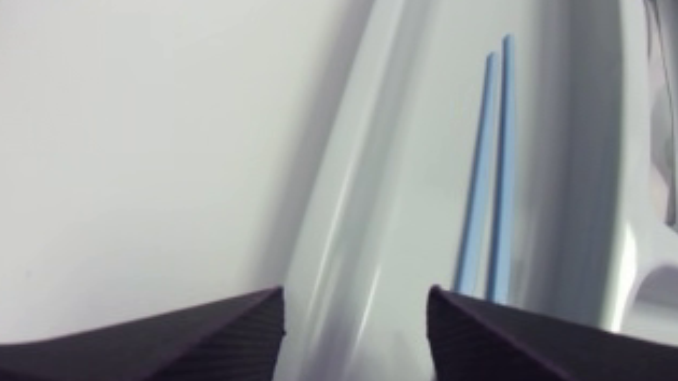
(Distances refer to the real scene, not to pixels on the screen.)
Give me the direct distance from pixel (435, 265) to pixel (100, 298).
about 0.122 m
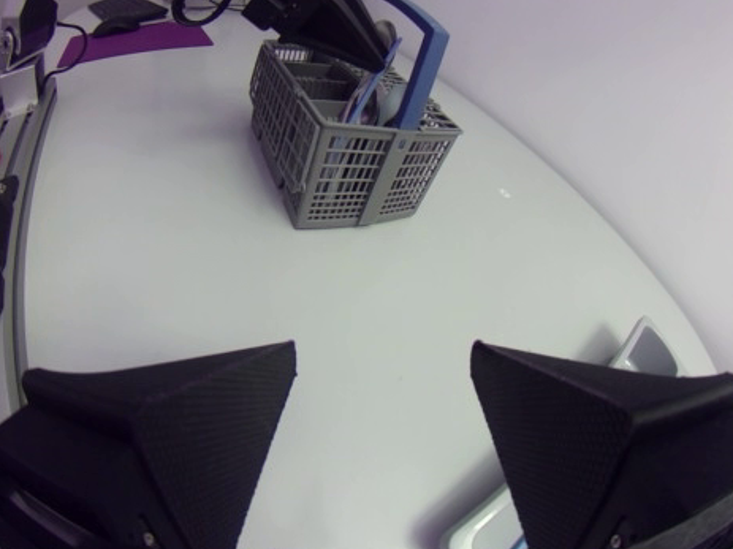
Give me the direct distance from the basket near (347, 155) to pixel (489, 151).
about 0.431 m
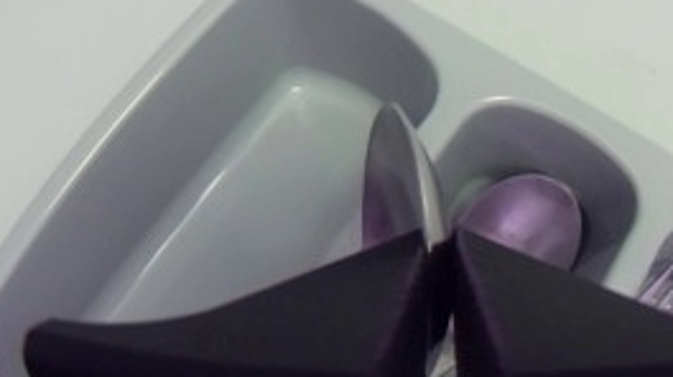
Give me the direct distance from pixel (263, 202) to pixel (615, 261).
about 0.126 m
